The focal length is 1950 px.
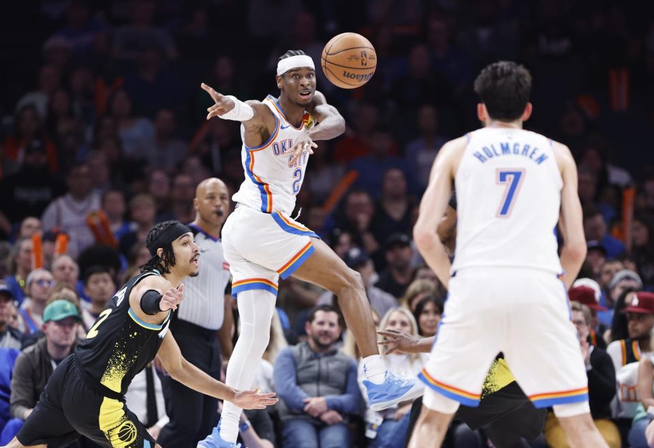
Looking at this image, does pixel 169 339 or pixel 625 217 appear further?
pixel 625 217

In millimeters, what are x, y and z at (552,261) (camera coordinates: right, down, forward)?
(1161, 193, 10016)

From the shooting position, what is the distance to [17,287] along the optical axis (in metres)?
20.9

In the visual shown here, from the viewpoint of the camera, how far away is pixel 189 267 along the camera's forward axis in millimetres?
13242

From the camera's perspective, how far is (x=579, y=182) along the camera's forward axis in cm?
2548

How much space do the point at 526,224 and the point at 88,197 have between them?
582 inches

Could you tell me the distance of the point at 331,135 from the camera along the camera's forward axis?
12.7 meters

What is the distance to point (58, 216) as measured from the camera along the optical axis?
2395 centimetres

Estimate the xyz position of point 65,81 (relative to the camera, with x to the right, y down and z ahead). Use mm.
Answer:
(-3777, -2058, 28172)

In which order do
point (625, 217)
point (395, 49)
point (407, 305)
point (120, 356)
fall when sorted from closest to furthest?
1. point (120, 356)
2. point (407, 305)
3. point (625, 217)
4. point (395, 49)

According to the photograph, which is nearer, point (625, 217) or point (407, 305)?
point (407, 305)

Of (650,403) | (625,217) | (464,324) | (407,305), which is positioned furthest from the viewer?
(625,217)

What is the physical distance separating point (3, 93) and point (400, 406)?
12.6 metres

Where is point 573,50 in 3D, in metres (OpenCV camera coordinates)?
(3.87, -2.73, 30.61)

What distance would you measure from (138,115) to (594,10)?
325 inches

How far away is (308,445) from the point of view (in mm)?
17219

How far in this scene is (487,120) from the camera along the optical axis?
10617 millimetres

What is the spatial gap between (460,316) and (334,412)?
26.3 ft

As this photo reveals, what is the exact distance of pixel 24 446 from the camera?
12867 millimetres

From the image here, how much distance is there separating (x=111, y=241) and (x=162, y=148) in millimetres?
3819

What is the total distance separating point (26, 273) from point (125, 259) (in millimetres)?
1635

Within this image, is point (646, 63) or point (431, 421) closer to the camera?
point (431, 421)

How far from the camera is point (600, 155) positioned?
26.9 meters
